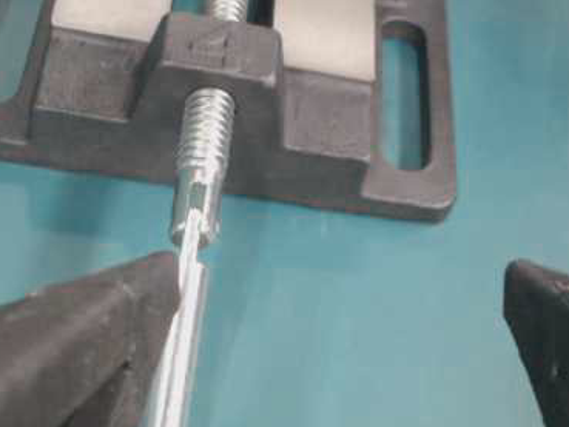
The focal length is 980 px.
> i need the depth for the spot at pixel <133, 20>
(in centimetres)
29.4 centimetres
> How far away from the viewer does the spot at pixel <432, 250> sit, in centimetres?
30.2 centimetres
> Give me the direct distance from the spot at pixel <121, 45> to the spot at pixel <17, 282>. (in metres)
0.075 metres
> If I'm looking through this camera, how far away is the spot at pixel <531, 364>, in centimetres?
15.2 centimetres
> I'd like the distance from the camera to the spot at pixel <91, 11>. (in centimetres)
29.3 centimetres
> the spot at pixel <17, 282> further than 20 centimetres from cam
Yes
